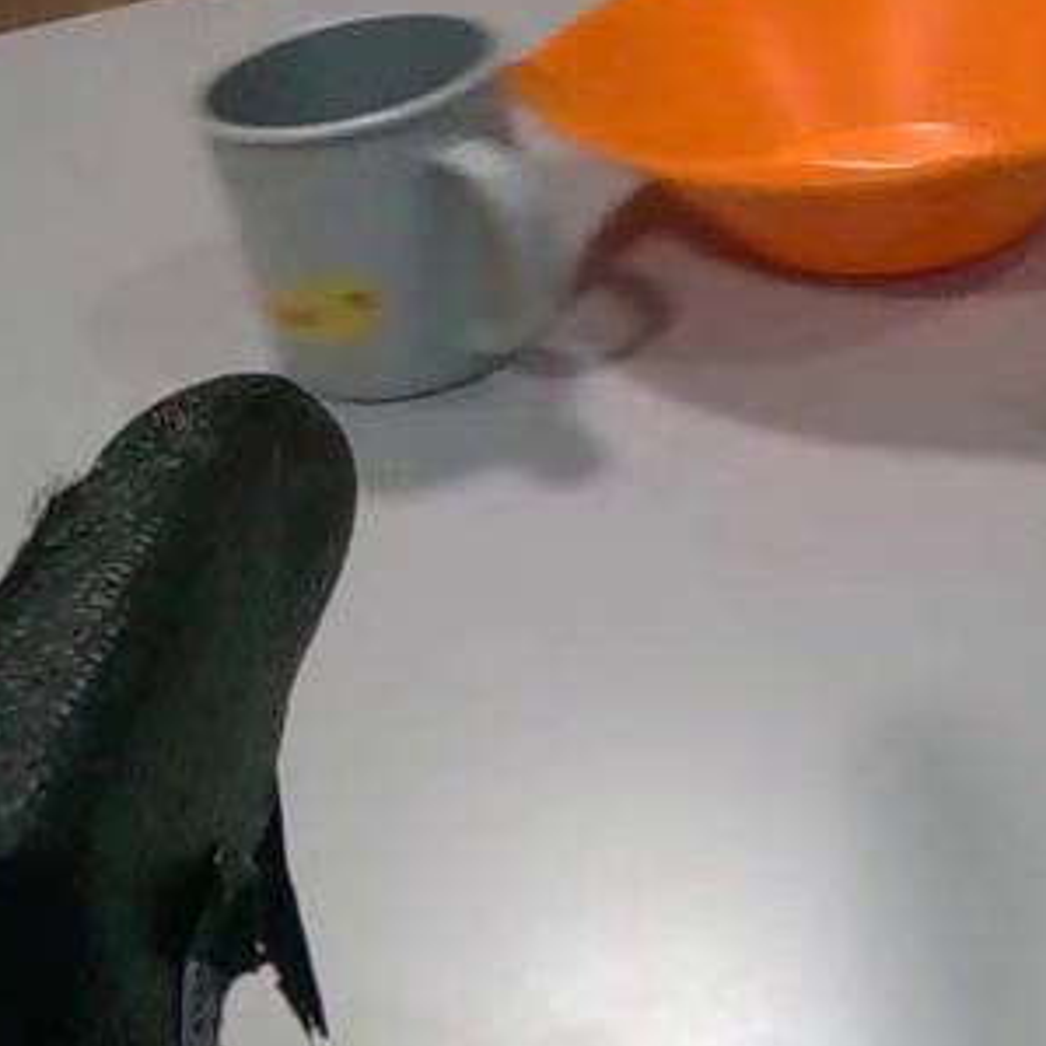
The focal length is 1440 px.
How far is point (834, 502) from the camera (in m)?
0.311
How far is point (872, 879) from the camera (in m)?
0.230
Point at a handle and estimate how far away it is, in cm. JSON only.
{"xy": [488, 169], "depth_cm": 32.4}
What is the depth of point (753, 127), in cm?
43.3
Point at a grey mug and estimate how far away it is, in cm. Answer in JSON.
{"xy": [393, 222], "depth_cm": 33.0}
